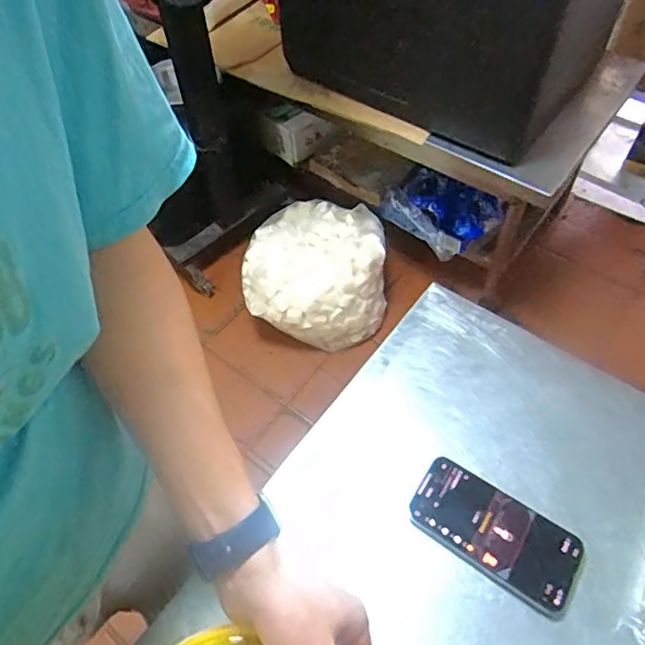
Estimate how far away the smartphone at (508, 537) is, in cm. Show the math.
Edges: (415, 490), (574, 586)
Physical span parallel to the image plane ~ 16.4 cm
Span in pixels = sqrt((574 - 415)**2 + (586 - 490)**2) = 186 px
Focal length ~ 550 px
Depth = focal length * physical span / span in pixels = 550 * 16.4 / 186 = 48.5 cm
